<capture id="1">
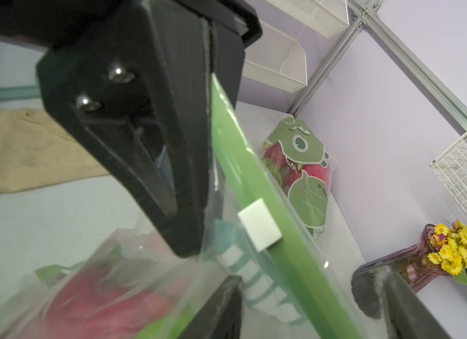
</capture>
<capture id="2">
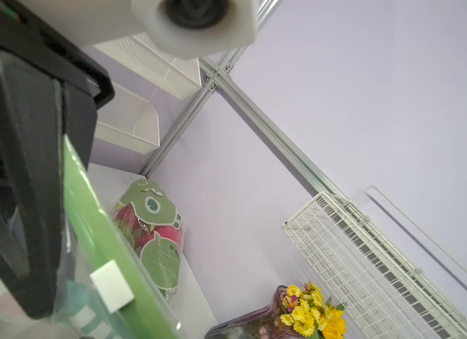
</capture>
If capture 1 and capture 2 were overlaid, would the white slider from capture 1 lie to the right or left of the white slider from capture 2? right
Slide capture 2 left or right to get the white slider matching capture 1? right
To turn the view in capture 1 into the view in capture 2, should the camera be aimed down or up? up
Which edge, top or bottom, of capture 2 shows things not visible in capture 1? top
